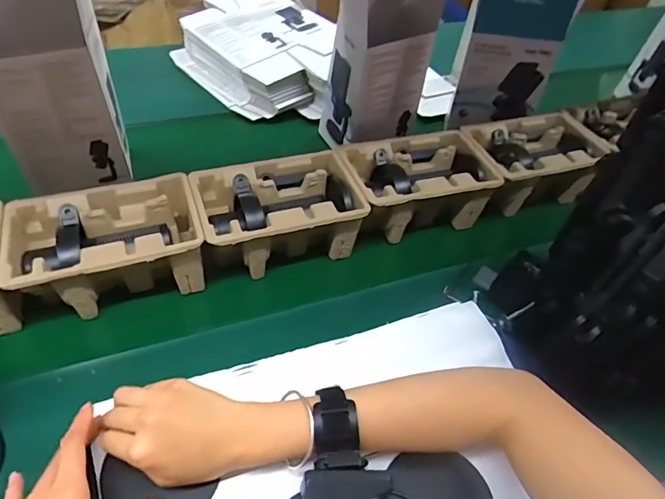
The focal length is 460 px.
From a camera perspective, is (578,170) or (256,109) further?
(256,109)

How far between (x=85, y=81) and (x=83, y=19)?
3.14 inches

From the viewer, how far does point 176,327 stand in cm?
67.3

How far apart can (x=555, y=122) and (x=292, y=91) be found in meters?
0.506

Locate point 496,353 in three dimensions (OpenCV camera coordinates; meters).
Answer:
(0.174, 0.111, 0.492)

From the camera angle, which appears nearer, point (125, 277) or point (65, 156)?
point (125, 277)

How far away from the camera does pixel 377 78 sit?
735mm

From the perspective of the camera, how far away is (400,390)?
387 mm

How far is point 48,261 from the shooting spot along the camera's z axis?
0.529 meters

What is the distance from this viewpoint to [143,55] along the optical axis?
3.568ft

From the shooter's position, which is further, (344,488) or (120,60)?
(120,60)

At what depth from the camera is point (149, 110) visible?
0.976 metres

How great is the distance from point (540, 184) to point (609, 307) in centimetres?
42.0

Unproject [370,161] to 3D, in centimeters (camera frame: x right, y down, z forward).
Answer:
(6.0, -13.9, 72.1)

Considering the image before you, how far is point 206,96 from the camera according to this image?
3.186ft

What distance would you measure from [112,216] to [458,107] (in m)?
0.619

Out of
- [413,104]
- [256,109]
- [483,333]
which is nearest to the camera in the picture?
[483,333]

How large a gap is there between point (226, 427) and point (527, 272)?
51.6 centimetres

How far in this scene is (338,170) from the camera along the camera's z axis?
2.275ft

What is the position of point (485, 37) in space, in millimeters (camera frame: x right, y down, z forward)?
(251, -349, 759)

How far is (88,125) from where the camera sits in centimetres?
67.4

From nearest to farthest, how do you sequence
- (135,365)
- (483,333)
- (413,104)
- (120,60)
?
1. (483,333)
2. (135,365)
3. (413,104)
4. (120,60)

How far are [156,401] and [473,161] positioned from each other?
58.1 centimetres
